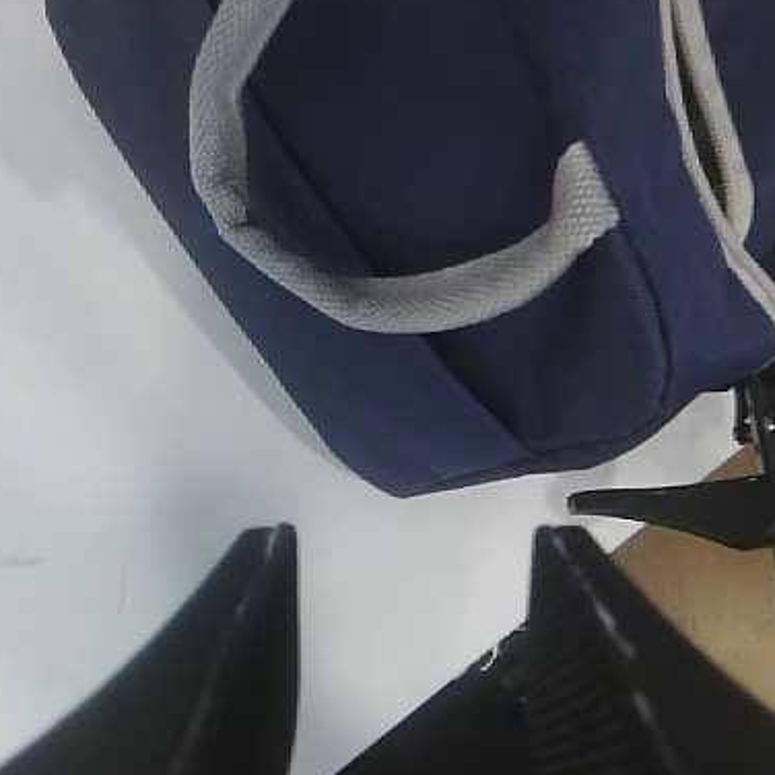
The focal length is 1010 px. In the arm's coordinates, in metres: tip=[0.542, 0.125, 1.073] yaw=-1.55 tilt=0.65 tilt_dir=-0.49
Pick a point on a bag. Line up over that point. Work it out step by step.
Bag: at (477, 151)
Going straight down, the gripper lands at: (146, 546)
Offset right in the picture ~ 0.057 m
Offset up in the picture ~ 0.102 m
Picture right, in the arm's axes = (cos(yaw), sin(yaw)) = (cos(-1.55), sin(-1.55)) = (0.021, -1.000)
Picture up, in the arm's axes = (-sin(yaw), cos(yaw)) = (1.000, 0.021)
Move = offset right * picture right + offset up * picture up = 0.057 * (0.021, -1.000) + 0.102 * (1.000, 0.021) = (0.103, -0.055) m
Goal = tip + move = (0.542, 0.125) + (0.103, -0.055) = (0.645, 0.070) m
Length of the move = sqrt(0.103**2 + (-0.055)**2) = 0.117 m
Lined up to begin with (within 0.02 m)? 0.117 >= 0.02, so no
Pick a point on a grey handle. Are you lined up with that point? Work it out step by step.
Grey handle: at (468, 293)
Going straight down, the gripper lands at: (146, 546)
Offset right in the picture ~ 0.059 m
Offset up in the picture ~ 0.067 m
Picture right, in the arm's axes = (cos(yaw), sin(yaw)) = (cos(-1.55), sin(-1.55)) = (0.021, -1.000)
Picture up, in the arm's axes = (-sin(yaw), cos(yaw)) = (1.000, 0.021)
Move = offset right * picture right + offset up * picture up = 0.059 * (0.021, -1.000) + 0.067 * (1.000, 0.021) = (0.068, -0.058) m
Goal = tip + move = (0.542, 0.125) + (0.068, -0.058) = (0.610, 0.067) m
Length of the move = sqrt(0.068**2 + (-0.058)**2) = 0.089 m
Lined up (within 0.02 m)? 0.089 >= 0.02, so no
